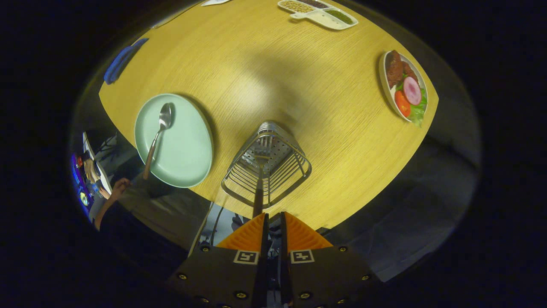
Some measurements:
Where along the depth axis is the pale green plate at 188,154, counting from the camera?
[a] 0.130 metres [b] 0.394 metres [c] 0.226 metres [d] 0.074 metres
c
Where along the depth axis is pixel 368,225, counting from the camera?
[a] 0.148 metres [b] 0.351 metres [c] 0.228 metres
b
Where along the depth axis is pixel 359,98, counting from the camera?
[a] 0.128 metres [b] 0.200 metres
b
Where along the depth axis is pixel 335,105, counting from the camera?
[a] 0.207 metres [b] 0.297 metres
a
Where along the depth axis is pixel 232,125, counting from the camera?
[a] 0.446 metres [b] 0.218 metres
b
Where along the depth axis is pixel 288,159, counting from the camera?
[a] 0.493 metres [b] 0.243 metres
b
